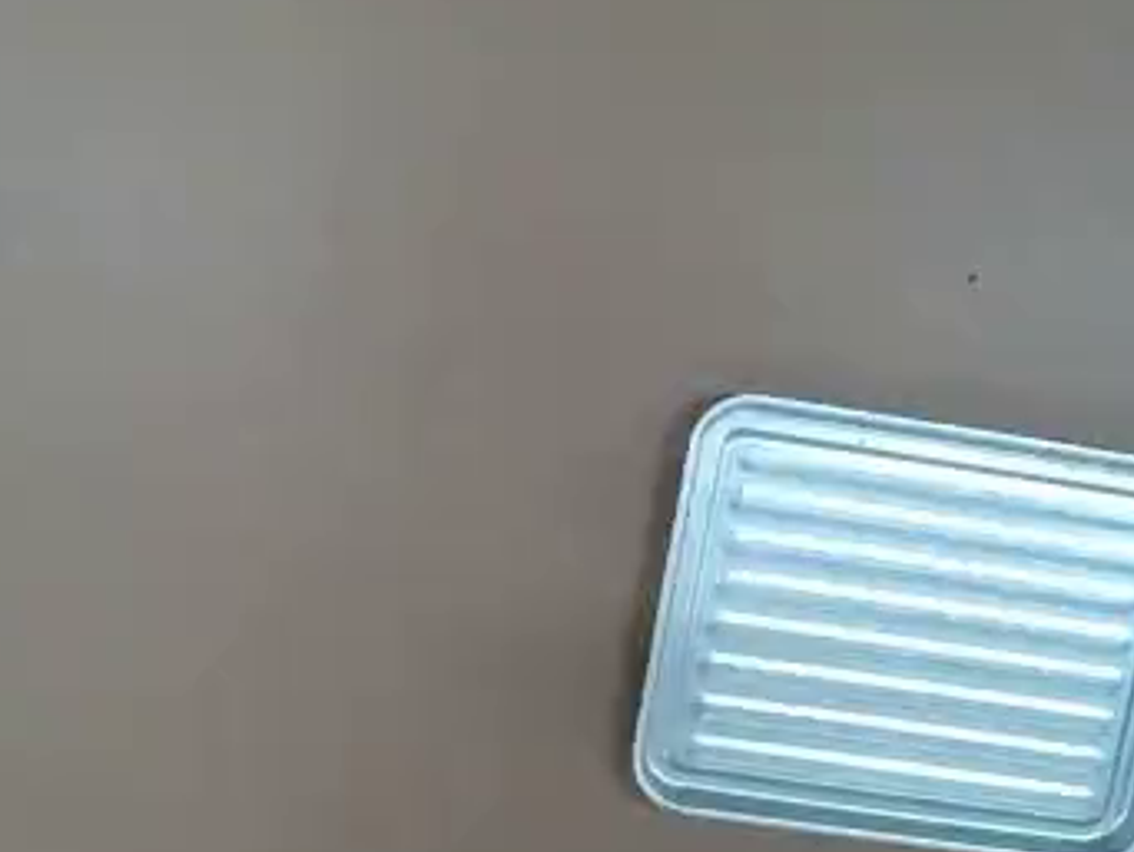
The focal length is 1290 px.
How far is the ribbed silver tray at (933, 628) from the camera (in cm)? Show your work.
Physical span ≈ 19.9 cm
Edge pixels: (896, 840), (964, 428)
Apparent span = √((964 - 896)² + (840 - 428)²) = 418 px
Depth = focal length · physical span / apparent span = 1290 · 19.9 / 418 = 61.4 cm
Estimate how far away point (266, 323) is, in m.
0.580
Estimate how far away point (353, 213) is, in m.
0.575
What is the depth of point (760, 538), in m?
0.587
